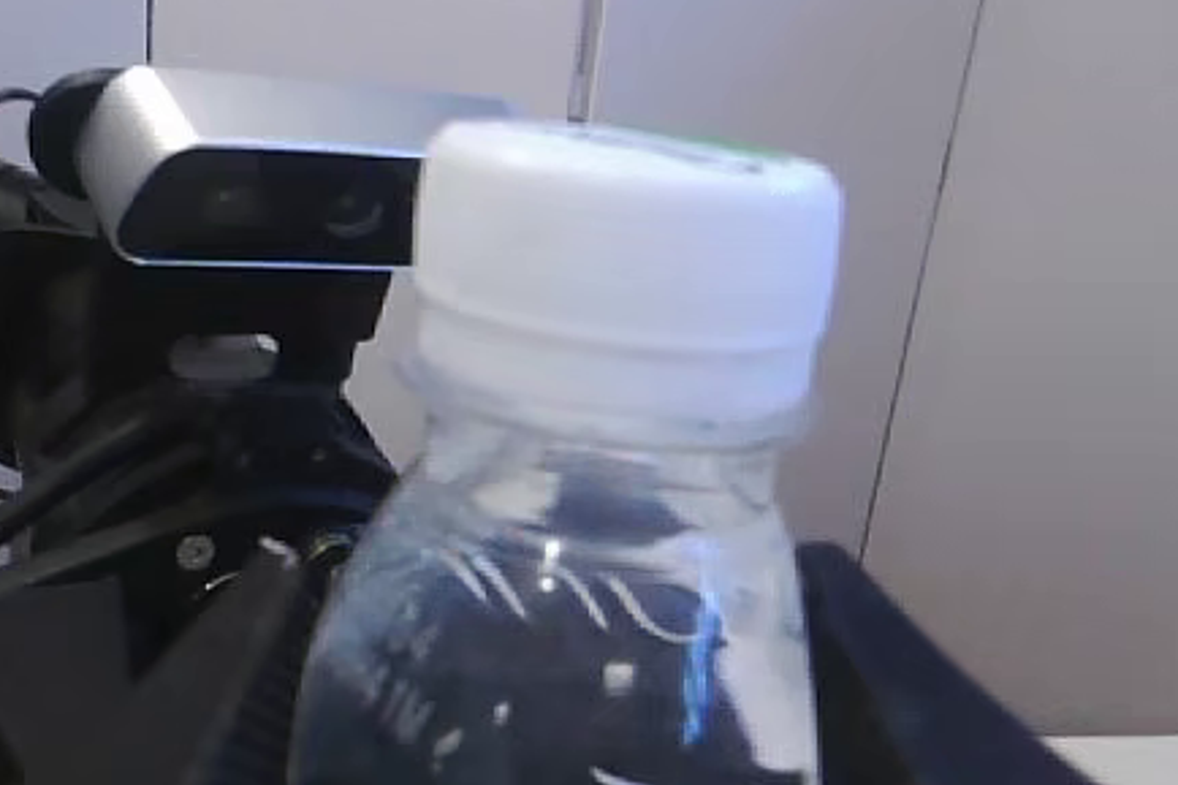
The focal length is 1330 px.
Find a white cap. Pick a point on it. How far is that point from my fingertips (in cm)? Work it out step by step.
Where the fingertips would meet: pixel (537, 579), depth ~ 12.1 cm
White cap: pixel (628, 272), depth ~ 9.3 cm
Ahead = object depth - fingertip depth = 9.3 - 12.1 = -2.8 cm
Right of the fingertips ~ 0.7 cm
Down from the fingertips ~ -2.7 cm
Distance = sqrt(ahead**2 + right**2 + down**2) = sqrt((-2.8)**2 + 0.7**2 + (-2.7)**2) = 4.0 cm
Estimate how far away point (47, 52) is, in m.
1.129
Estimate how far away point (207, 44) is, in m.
1.157
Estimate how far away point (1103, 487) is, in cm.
151.3
